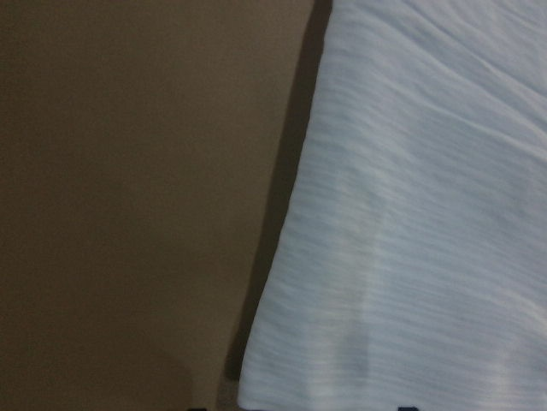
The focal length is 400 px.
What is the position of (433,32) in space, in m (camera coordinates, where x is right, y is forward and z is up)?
(0.066, 0.163, 0.072)

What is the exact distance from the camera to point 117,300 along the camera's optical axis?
14.1 centimetres

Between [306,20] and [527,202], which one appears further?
[527,202]

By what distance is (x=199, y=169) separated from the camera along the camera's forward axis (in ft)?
0.478

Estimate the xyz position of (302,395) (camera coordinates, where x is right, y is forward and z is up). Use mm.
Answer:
(12, 158, -74)

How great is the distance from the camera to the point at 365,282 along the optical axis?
16.3cm

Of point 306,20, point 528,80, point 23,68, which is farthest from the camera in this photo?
point 528,80

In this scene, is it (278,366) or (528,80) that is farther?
(528,80)

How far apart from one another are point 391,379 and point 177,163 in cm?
12.6

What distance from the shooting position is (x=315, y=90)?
0.153 metres

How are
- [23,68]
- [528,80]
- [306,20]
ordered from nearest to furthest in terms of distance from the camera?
[23,68] < [306,20] < [528,80]

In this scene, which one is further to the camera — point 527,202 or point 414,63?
point 527,202

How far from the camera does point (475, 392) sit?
0.183m

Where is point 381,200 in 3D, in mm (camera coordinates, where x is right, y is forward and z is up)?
(44, 161, 3)

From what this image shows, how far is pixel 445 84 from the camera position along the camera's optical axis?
0.167 m

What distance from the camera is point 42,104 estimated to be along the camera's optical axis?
0.430ft

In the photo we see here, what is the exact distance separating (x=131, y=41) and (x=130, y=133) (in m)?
0.031

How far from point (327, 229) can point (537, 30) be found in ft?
0.443

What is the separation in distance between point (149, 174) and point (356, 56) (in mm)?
90

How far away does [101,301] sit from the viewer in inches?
5.51

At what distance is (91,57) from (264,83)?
0.198ft

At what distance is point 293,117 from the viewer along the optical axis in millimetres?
154

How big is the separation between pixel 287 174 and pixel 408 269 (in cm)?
6.5
